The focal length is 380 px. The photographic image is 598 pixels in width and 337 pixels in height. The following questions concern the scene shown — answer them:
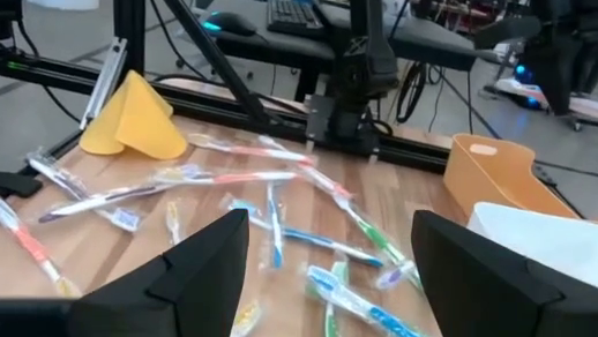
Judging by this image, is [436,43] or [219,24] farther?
[436,43]

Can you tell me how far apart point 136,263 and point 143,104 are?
0.772ft

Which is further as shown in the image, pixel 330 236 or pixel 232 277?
pixel 330 236

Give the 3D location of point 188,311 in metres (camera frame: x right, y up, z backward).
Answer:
(-0.019, -0.024, -0.064)

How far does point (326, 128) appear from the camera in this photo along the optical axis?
634 mm

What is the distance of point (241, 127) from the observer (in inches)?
24.41

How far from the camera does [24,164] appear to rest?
1.396ft

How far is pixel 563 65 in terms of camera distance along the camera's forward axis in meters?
0.374

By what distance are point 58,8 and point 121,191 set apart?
4.248 m

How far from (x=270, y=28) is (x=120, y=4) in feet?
1.688

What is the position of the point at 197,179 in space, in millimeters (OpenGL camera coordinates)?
(-125, -13, -462)

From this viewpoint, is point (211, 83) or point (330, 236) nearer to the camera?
point (330, 236)

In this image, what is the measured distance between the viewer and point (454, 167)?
0.569m

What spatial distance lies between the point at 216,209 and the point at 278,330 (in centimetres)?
16.6

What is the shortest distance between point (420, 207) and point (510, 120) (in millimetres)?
4148

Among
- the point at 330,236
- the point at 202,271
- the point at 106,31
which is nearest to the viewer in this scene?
the point at 202,271

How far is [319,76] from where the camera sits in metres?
0.969

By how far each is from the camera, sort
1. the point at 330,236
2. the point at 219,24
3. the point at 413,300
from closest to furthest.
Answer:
the point at 413,300 → the point at 330,236 → the point at 219,24

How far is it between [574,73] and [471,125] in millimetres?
3136

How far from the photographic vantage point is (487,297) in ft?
0.235

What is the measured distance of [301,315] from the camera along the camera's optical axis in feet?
1.106

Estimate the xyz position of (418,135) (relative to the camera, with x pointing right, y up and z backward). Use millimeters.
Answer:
(240, 66, -752)

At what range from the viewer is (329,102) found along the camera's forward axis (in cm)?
73.4
